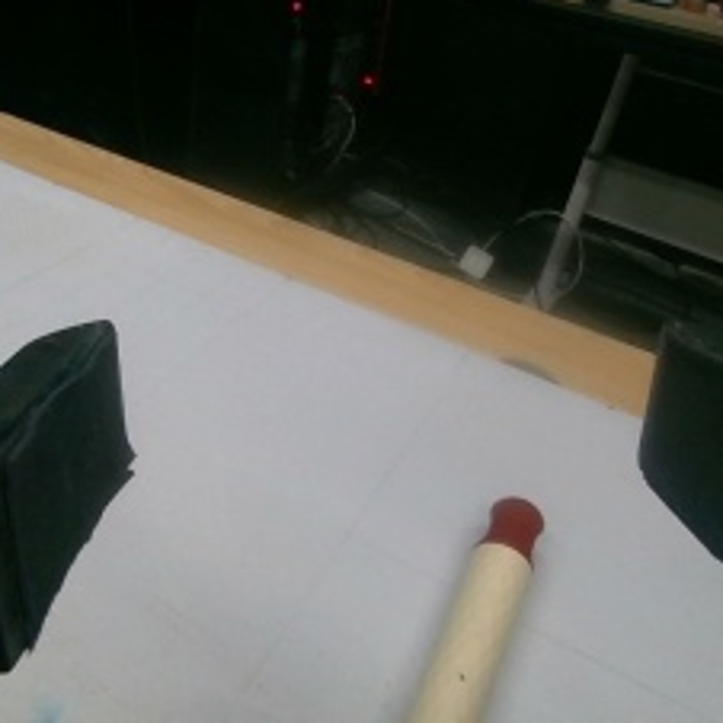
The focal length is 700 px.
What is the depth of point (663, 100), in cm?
140.4
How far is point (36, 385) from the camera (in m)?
0.08
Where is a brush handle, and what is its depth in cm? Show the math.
Position in the image: (468, 651)
Opposite edges: (451, 605), (509, 625)
Size in the image = sqrt((509 - 451)^2 + (625 - 605)^2) = 61 px
Real size: about 2.0 cm
Depth = focal length * real size / size in the image = 700 * 2.0 / 61 = 23.0 cm
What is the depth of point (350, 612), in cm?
25.7
